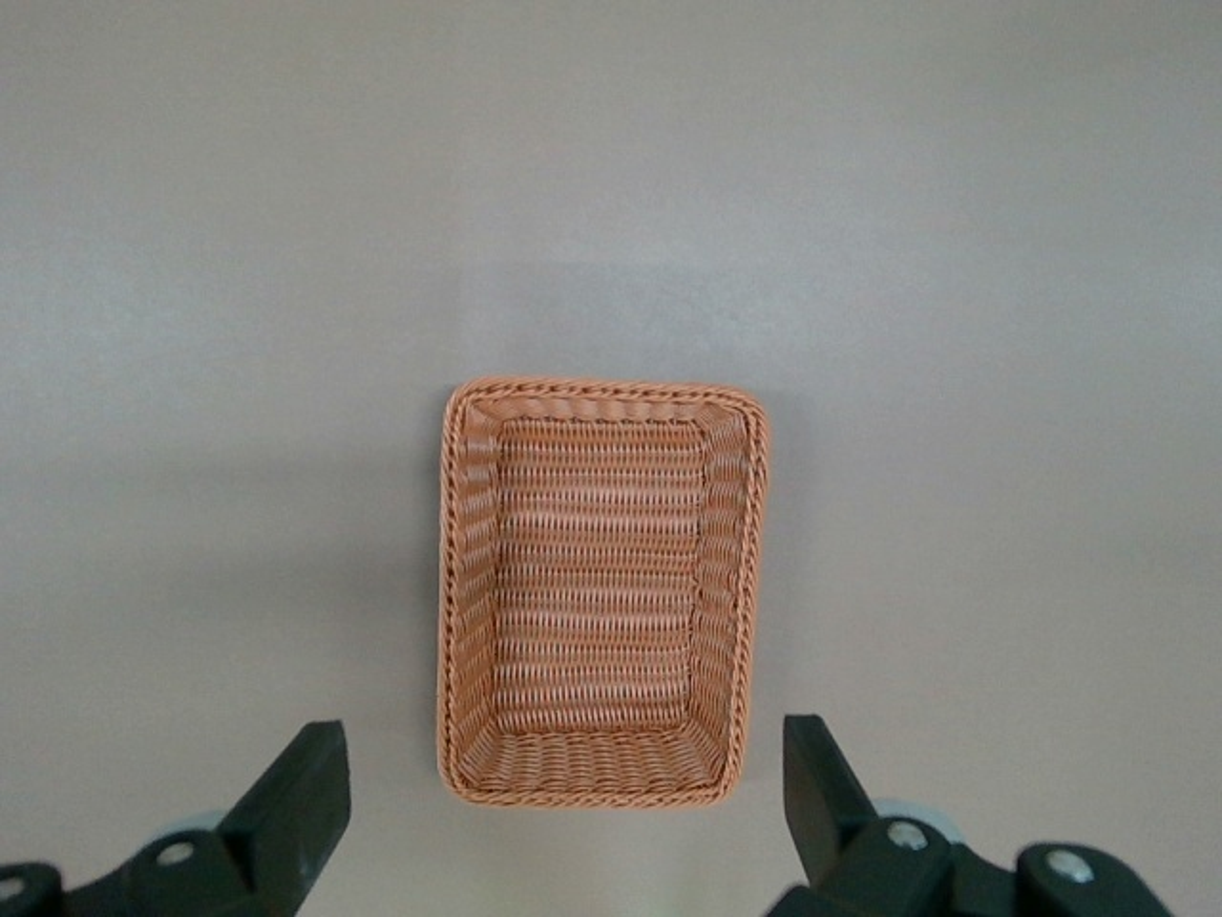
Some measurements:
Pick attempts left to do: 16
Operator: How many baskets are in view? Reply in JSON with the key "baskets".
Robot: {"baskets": 1}
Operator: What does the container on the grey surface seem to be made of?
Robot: It seems to be made of woven wicker or a wicker-like plastic.
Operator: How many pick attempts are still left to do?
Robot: There are 16 pick attempts left to do.
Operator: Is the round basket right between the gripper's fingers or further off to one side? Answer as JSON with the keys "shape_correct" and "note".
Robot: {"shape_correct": false, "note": "The basket is not round; it is rectangular with rounded corners, and it sits roughly between the fingers from side to side."}
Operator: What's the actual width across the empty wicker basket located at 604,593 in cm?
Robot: Close to 24.4 centimeters.
